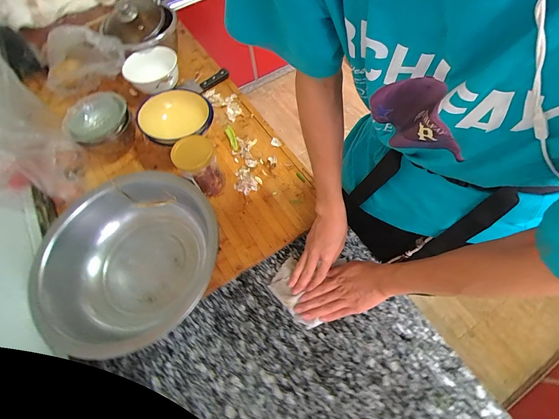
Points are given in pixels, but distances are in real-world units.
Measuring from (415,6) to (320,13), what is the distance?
0.314ft

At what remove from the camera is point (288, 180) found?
0.650 m

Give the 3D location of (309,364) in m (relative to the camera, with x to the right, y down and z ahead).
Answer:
(0.057, 0.287, 0.503)

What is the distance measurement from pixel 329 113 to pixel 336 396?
481 mm

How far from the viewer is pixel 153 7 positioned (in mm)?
781

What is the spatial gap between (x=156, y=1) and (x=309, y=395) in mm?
1063

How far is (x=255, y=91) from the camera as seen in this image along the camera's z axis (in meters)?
1.696

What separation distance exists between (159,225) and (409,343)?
56.4 cm

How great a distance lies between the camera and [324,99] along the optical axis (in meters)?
0.400

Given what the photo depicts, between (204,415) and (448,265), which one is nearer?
(448,265)

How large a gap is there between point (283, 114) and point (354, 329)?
142.7 cm

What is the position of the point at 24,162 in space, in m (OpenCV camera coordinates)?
(-0.490, -0.091, 0.523)

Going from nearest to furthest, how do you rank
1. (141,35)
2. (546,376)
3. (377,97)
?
(377,97) → (141,35) → (546,376)

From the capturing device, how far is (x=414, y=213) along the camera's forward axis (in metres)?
0.468

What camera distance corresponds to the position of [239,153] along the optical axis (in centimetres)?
68.9

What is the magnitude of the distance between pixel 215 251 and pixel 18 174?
1.381ft

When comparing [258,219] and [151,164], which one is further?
[151,164]

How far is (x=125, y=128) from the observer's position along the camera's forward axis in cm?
66.1

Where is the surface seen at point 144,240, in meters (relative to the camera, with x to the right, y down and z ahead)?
(-0.299, 0.068, 0.605)

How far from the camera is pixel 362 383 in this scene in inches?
18.97

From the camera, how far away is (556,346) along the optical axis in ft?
3.493

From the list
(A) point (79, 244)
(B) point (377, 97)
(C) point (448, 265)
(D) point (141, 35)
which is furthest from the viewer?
(D) point (141, 35)

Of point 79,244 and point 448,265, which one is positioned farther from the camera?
point 79,244
